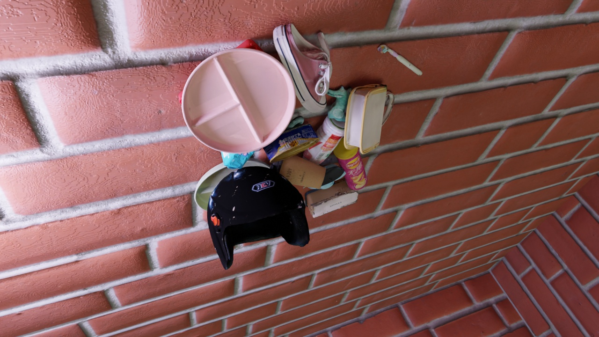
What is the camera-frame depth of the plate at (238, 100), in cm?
86.7
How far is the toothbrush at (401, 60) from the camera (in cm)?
105.4
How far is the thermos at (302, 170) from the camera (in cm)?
114.6
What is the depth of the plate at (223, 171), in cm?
118.6
